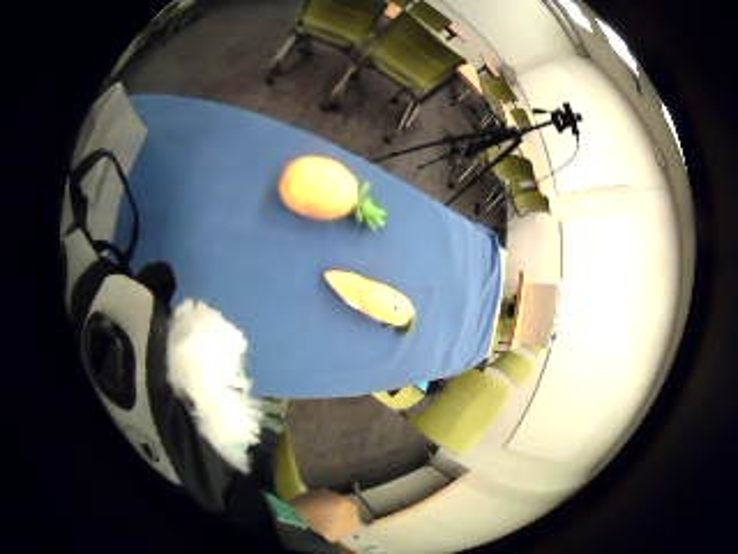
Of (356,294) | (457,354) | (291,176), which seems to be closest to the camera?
(291,176)

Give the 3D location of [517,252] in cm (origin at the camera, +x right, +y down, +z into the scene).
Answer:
(207.6, -19.8, 206.9)

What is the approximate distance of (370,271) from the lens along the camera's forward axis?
31.7 cm

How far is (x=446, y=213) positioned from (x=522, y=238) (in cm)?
251.3

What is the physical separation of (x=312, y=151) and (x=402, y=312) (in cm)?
32.1

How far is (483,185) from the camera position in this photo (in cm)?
185.2

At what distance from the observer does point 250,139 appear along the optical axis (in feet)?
0.660

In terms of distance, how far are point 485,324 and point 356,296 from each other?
54.7 cm

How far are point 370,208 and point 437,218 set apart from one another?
0.213 meters

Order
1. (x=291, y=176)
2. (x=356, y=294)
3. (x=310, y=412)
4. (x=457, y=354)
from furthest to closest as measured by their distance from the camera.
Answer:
(x=310, y=412) → (x=457, y=354) → (x=356, y=294) → (x=291, y=176)

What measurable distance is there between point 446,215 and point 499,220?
2.299 m

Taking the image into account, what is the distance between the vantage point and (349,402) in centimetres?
118.8

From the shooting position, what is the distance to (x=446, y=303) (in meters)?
0.429

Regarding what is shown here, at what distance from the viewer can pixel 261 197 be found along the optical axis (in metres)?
0.222

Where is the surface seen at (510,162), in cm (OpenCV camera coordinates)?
(118.1, -90.2, 110.5)

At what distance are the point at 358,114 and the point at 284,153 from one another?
46.92 inches

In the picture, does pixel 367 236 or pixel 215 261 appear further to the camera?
pixel 367 236

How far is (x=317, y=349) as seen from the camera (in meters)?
0.269

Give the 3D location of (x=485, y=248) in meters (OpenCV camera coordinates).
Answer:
(0.386, -0.064, 0.543)

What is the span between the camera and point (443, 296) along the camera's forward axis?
423 millimetres

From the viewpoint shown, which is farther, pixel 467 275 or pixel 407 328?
pixel 467 275

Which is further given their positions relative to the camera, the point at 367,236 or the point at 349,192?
the point at 367,236

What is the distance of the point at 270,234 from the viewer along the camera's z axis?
0.233m
